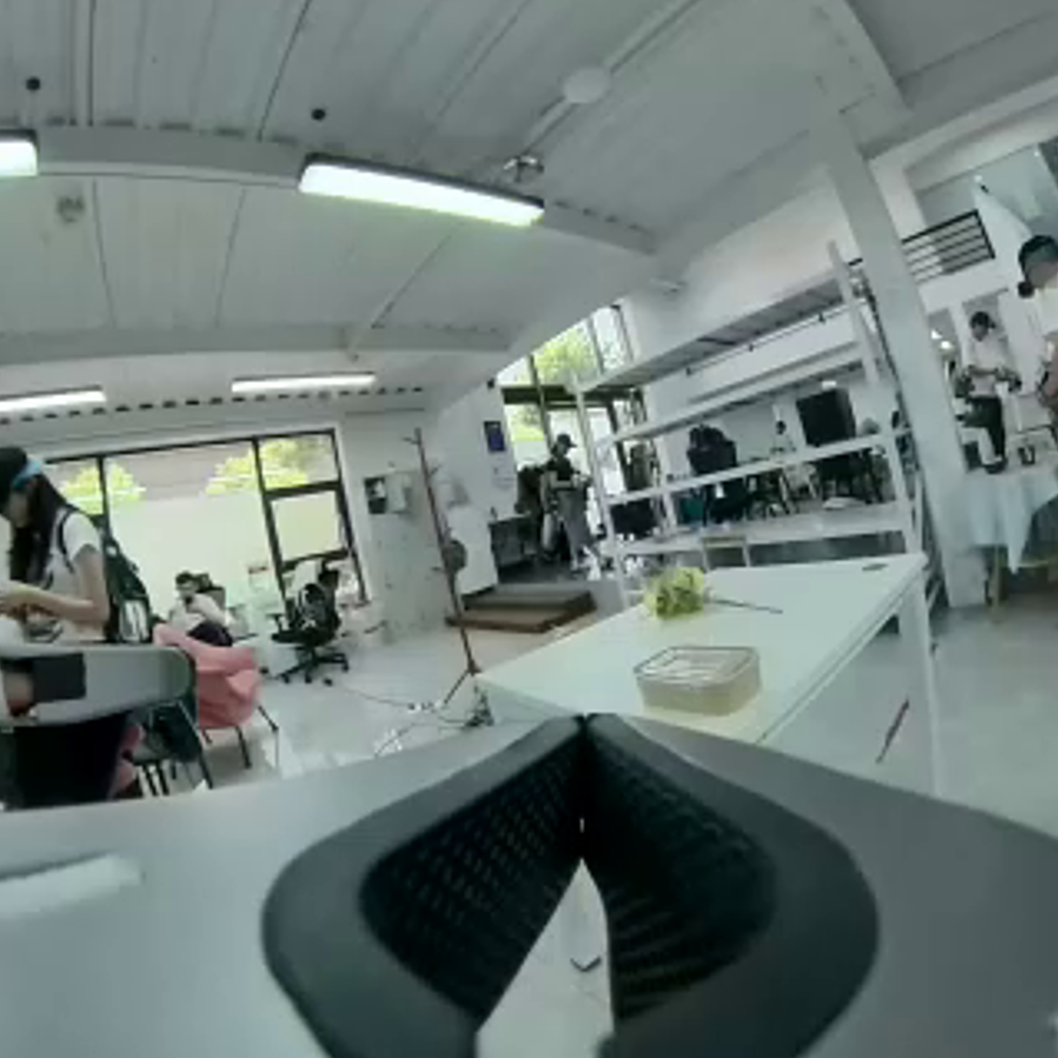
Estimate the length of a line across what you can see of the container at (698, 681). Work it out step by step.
Real size ~ 15.9 cm
Edges: (638, 679), (761, 679)
Size in the image = 761 - 638 = 123 px
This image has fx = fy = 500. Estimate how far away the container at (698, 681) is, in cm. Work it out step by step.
Depth = focal length * real size / size in the image = 500 * 15.9 / 123 = 64.6 cm
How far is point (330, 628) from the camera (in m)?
4.292
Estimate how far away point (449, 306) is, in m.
4.002
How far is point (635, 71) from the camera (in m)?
1.929
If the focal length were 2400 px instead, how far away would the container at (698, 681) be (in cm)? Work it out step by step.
Depth = focal length * real size / size in the image = 2400 * 15.9 / 123 = 310.2 cm
